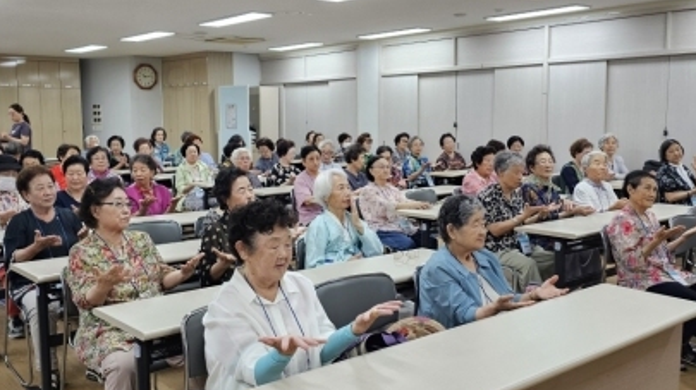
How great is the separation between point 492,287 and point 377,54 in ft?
30.9

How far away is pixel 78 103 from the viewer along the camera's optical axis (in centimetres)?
1503

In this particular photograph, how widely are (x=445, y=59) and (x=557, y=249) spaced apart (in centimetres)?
679

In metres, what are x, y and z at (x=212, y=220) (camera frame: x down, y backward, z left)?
(0.14, -3.72, 0.73)

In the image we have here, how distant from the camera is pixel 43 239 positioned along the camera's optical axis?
3713mm

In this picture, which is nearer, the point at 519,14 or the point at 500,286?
the point at 500,286

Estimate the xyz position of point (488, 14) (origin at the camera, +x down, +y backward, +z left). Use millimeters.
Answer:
(-2329, -9027, -1819)

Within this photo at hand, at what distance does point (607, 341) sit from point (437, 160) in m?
7.94

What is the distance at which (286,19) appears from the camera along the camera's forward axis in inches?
359

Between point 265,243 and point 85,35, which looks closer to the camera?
point 265,243

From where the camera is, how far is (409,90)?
11604 mm

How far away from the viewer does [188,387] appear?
2.58m

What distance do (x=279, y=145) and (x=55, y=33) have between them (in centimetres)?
449

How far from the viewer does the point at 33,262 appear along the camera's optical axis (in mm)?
3660

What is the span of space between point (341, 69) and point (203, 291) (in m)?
10.2

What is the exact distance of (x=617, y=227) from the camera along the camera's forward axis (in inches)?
160

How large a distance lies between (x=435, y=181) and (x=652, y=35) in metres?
3.20

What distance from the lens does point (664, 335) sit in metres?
2.77

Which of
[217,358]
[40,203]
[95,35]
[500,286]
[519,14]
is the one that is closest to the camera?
[217,358]

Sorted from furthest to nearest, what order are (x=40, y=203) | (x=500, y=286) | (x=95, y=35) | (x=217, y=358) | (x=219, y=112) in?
(x=219, y=112), (x=95, y=35), (x=40, y=203), (x=500, y=286), (x=217, y=358)

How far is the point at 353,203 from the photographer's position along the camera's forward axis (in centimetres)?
412

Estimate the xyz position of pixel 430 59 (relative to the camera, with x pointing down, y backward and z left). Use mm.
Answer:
(-2183, -11223, -1326)

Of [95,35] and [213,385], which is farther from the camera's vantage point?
[95,35]
